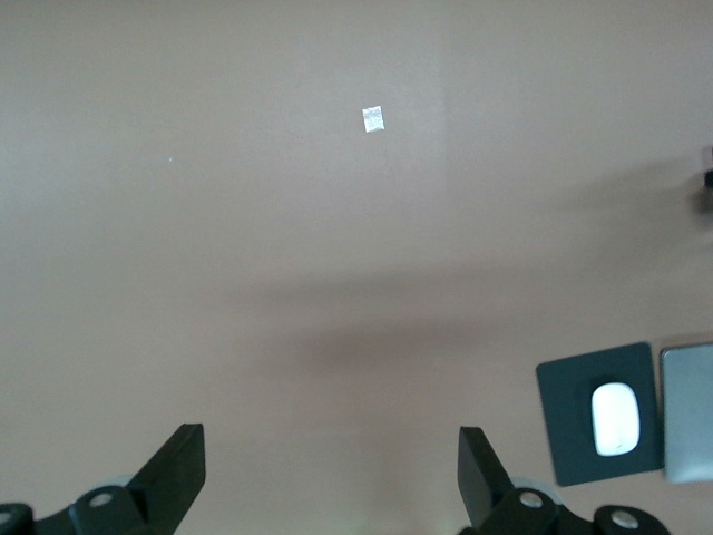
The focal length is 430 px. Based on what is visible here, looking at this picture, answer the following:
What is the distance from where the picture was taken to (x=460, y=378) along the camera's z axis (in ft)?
2.046

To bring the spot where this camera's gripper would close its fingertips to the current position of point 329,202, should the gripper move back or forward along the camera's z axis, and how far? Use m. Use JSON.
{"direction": "forward", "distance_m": 0.418}

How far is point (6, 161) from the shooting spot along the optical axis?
58.9 centimetres

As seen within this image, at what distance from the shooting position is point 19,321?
0.640 metres

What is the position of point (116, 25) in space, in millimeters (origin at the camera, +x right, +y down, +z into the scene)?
(-310, -315, 545)

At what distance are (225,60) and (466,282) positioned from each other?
1.410 feet

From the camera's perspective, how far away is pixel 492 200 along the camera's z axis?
57.1 centimetres

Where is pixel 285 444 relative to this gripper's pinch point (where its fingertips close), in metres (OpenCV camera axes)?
(-0.103, 0.201, 0.496)

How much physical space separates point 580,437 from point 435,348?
0.836ft

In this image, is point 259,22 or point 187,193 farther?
point 187,193

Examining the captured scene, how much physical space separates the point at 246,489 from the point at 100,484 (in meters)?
0.238

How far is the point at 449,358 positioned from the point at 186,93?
0.507 m

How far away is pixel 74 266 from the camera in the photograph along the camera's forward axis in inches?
24.31

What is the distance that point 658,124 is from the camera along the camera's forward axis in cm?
54.1

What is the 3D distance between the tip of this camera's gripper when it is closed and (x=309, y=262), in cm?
44.7

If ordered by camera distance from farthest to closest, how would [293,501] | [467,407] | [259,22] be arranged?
[293,501] → [467,407] → [259,22]

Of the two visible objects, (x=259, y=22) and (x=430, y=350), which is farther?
(x=430, y=350)

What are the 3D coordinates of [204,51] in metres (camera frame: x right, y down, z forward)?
(-0.199, -0.282, 0.548)

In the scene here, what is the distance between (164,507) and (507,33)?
59.3 centimetres

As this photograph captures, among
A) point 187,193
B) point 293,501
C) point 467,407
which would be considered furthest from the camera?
point 293,501

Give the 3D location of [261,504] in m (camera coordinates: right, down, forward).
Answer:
(-0.158, 0.370, 0.685)

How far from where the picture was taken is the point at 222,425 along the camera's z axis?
2.158 feet

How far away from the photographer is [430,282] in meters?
0.598

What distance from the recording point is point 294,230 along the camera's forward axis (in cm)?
59.3

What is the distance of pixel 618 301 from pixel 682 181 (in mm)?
173

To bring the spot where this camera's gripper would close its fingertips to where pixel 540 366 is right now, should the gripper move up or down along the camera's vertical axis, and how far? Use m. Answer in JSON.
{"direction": "down", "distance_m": 0.071}

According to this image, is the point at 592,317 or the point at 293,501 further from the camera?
the point at 293,501
